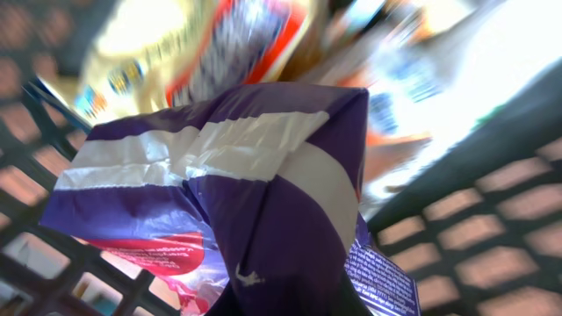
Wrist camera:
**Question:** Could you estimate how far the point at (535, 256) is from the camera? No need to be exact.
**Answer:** 14 cm

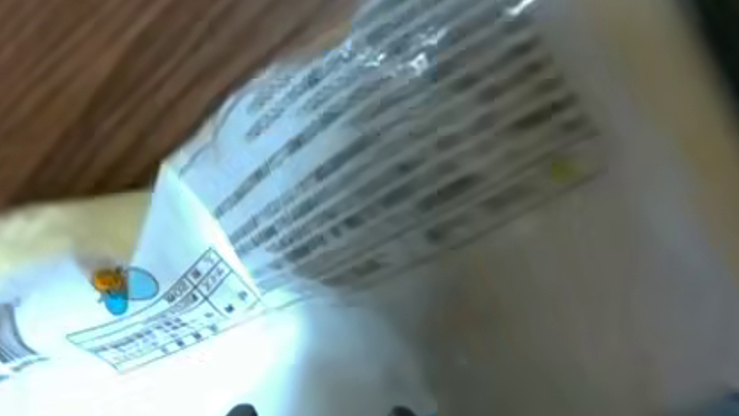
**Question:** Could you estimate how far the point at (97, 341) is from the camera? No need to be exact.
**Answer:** 13 cm

